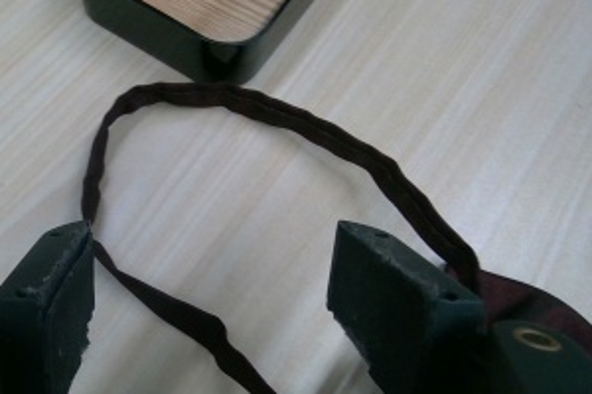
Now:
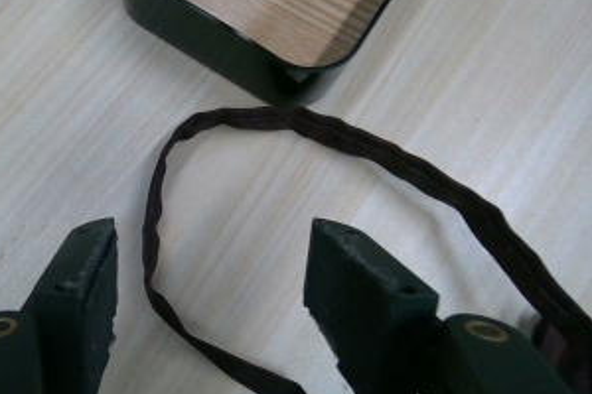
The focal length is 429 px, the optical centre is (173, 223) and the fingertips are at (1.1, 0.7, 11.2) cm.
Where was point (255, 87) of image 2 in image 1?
[191, 71]
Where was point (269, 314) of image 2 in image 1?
[198, 262]
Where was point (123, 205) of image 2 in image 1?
[71, 168]
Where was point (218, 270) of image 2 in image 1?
[153, 224]
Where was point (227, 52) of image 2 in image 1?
[170, 42]
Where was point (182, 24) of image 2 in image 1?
[133, 20]
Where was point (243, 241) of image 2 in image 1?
[176, 198]
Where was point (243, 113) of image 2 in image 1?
[176, 87]
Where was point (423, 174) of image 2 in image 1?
[335, 138]
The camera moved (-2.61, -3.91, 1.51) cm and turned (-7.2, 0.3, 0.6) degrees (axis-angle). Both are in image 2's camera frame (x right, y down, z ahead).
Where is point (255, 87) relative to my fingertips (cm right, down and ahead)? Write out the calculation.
Same point in image 1: (191, 71)
Lens distortion: small
Without the rotation = (191, 71) rotated by (7.2, -0.3, -0.6) degrees = (188, 7)
Disparity in y = 7 - 87 = -80 px
Pixels from centre = 7 - 223 = -216 px
Depth = (focal length × move down - pixels from centre × move ahead) / disparity = (429 × (-3.91) - (-216) × 1.51) / (-80) = (-1677.39 - (-326.16)) / (-80) = -1351.23 / (-80) = 16.9 cm
Right of the camera = (x - centre x) × depth / focal length = (255 - 173) × 16.9 / 429 = 3.2 cm
Down from the camera = (y - centre y) × depth / focal length = (87 - 223) × 16.9 / 429 = -5.4 cm
Offset = (right, down, depth) - fingertips = (3.2, -5.4, 16.9) - (1.1, 0.7, 11.2) = (2.1, -6.1, 5.7) cm
Between the fingers? no
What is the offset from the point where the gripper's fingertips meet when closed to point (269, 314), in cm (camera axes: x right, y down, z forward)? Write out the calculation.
Same point in image 1: (198, 262)
Lens distortion: small
Without the rotation = (198, 262) rotated by (7.2, -0.3, -0.6) degrees = (196, 208)
Disparity in y = 208 - 314 = -106 px
Pixels from centre = 208 - 223 = -15 px
Depth = (focal length × move down - pixels from centre × move ahead) / disparity = (429 × (-3.91) - (-15) × 1.51) / (-106) = (-1677.39 - (-22.65)) / (-106) = -1654.74 / (-106) = 15.6 cm
Right of the camera = (x - centre x) × depth / focal length = (269 - 173) × 15.6 / 429 = 3.5 cm
Down from the camera = (y - centre y) × depth / focal length = (314 - 223) × 15.6 / 429 = 3.3 cm
Offset = (right, down, depth) - fingertips = (3.5, 3.3, 15.6) - (1.1, 0.7, 11.2) = (2.4, 2.6, 4.4) cm
Between the fingers? no
